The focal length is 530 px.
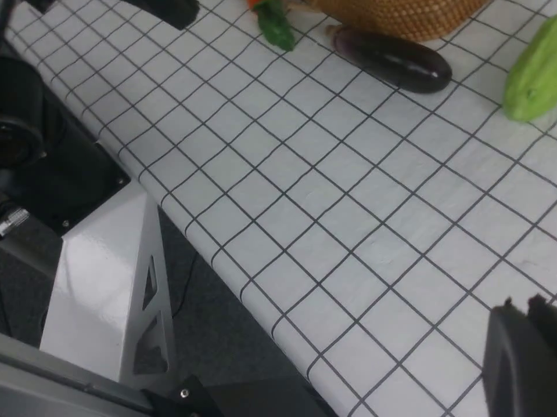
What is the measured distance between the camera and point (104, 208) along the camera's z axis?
57.4cm

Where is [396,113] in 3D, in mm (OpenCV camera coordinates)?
(116, -94, 513)

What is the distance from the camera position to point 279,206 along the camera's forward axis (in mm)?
499

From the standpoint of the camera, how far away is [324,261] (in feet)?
1.491

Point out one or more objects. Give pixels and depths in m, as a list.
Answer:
- gourd (549, 66): 0.437 m

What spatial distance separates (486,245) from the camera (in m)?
0.418

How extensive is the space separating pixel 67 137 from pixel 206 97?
15.9cm

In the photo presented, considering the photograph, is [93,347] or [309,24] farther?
[309,24]

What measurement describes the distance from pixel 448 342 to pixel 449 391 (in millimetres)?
36

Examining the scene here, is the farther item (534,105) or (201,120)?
(201,120)

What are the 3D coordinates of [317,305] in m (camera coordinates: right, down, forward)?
(0.033, 0.081, 0.436)

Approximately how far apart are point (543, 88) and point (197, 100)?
36.0cm

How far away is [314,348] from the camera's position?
1.373 ft

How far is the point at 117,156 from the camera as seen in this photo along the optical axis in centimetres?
59.9

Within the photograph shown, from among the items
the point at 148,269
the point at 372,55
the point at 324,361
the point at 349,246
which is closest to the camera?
the point at 324,361

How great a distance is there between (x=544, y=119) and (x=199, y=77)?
0.376 m

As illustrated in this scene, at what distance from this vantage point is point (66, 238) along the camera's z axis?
574mm

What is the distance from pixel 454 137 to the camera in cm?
47.9
